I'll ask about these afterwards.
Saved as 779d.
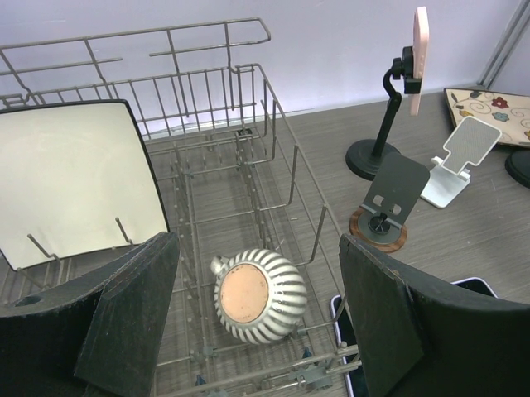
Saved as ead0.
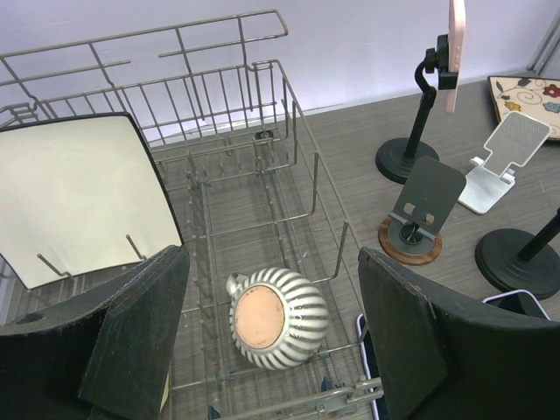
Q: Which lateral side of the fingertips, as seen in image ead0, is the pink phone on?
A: Right.
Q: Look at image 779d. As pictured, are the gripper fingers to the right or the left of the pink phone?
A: Left.
